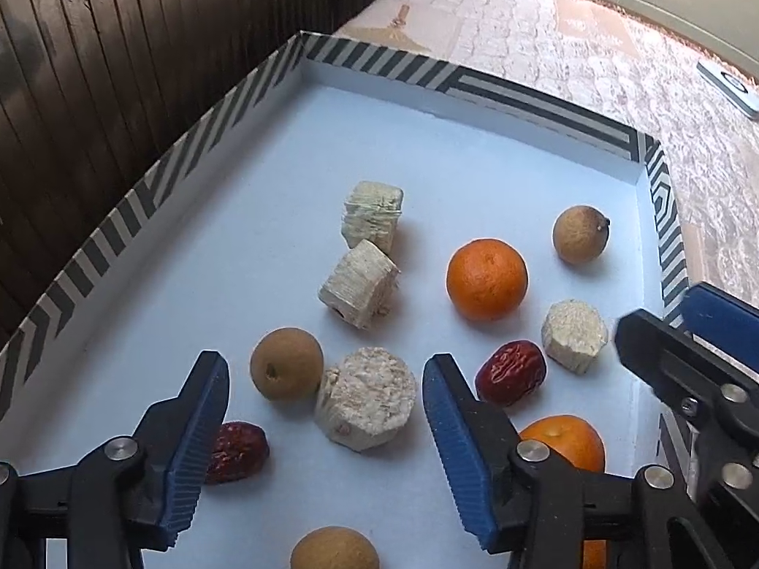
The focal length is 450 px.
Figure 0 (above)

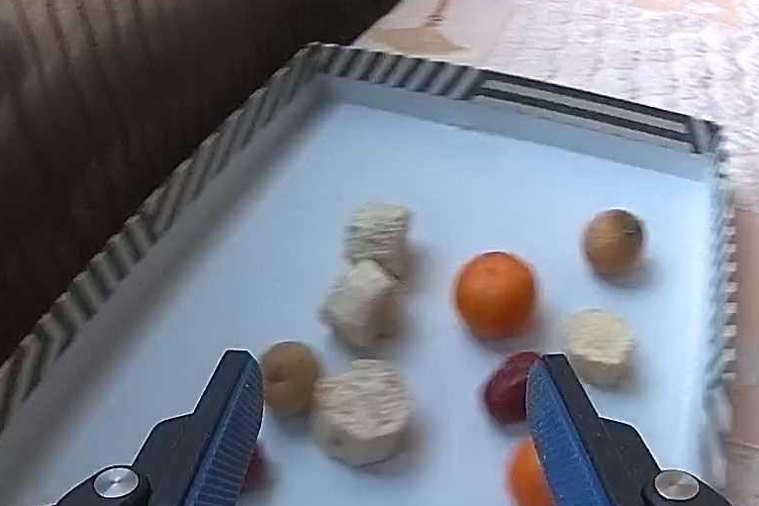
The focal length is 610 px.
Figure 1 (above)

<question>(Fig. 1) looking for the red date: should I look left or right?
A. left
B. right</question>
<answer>B</answer>
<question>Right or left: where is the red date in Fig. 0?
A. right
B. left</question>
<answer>B</answer>
